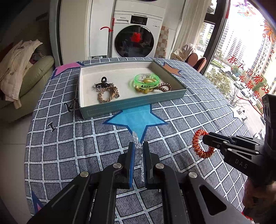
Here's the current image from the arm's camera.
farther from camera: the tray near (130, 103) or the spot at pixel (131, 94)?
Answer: the spot at pixel (131, 94)
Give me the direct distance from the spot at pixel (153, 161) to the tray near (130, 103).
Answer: around 16.8 cm
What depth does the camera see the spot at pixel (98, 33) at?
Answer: around 87.4 cm
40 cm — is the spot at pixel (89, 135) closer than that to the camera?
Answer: yes
